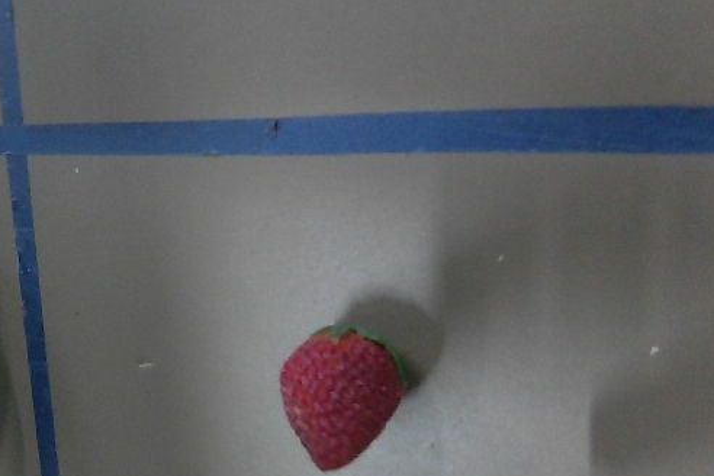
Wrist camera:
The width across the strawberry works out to 3.2 cm.
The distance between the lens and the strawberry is 16.7 cm.
